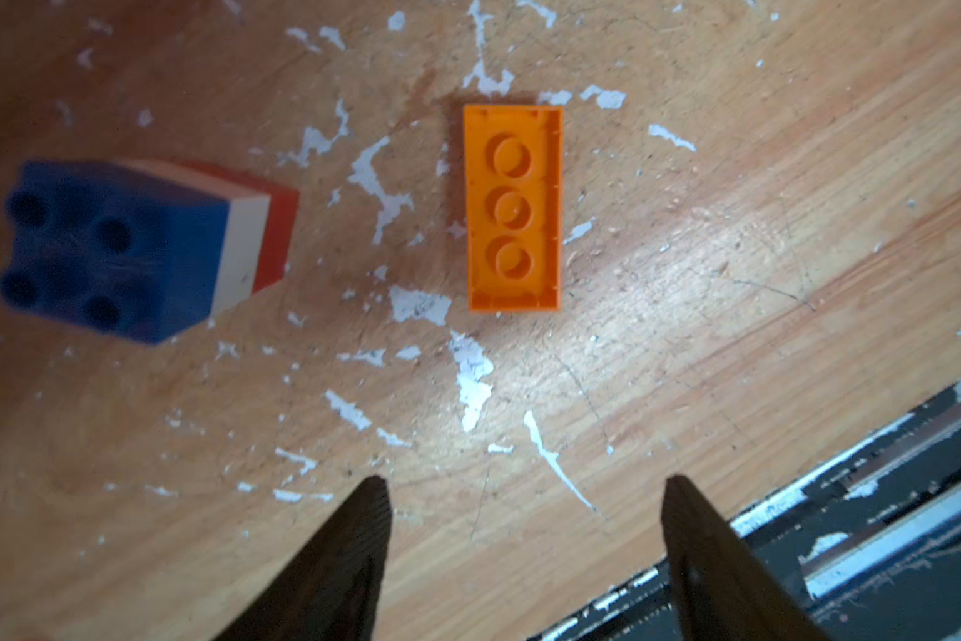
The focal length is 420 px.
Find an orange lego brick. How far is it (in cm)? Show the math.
Location: (513, 136)
Edge pixels: (467, 208), (561, 208)
Size in the image = 561 - 467 = 94 px
True size ~ 3.2 cm
Depth = focal length * true size / size in the image = 420 * 3.2 / 94 = 14.3 cm
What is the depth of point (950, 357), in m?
0.175
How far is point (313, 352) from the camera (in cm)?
15.7
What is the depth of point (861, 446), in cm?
18.5
